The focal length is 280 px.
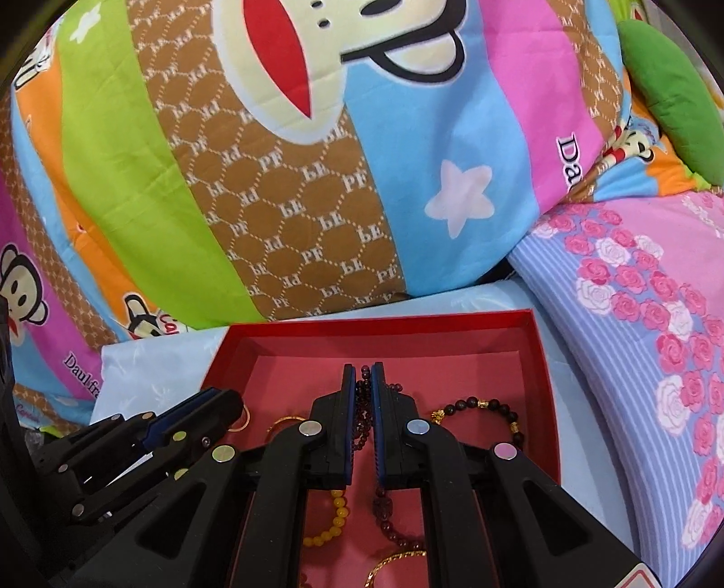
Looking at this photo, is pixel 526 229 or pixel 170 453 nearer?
pixel 170 453

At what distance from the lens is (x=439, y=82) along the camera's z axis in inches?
5.44

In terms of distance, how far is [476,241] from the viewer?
216 mm

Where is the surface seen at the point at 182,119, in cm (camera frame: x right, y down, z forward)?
(-13.9, -14.2, 14.6)

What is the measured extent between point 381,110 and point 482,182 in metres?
0.09

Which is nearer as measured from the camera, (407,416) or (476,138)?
(407,416)

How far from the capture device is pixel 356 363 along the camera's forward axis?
222mm

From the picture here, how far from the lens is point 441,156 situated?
6.80 inches

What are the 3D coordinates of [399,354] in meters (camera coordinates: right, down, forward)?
(0.027, 0.038, 0.210)

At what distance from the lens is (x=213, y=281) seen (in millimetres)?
241

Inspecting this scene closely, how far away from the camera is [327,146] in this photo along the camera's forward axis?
16.7 centimetres

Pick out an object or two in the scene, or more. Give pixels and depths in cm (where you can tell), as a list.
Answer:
- striped cartoon-monkey quilt (271, 180): 17.8 cm
- green cushion (669, 86)
- pink rose-print pillow (655, 294)
- dark red bead strand (362, 407)
- gold bangle (398, 562)

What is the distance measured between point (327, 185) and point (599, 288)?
217mm

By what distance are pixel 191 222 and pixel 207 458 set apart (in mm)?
212

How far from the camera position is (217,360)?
8.15 inches

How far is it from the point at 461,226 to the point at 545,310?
0.313ft

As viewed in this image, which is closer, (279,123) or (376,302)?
(279,123)

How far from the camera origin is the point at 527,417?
0.15 meters
